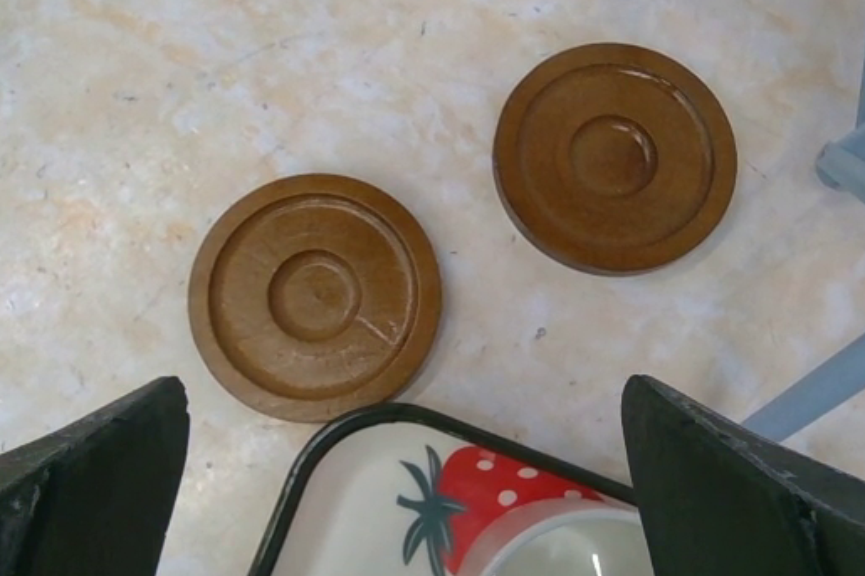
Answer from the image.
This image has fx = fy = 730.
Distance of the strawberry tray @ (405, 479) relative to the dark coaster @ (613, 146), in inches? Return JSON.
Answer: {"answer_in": 6.9}
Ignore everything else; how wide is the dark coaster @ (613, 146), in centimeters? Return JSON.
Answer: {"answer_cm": 10.8}
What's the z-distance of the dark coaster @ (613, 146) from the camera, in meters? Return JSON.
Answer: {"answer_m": 0.332}
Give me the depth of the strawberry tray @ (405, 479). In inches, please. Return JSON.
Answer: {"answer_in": 12.0}
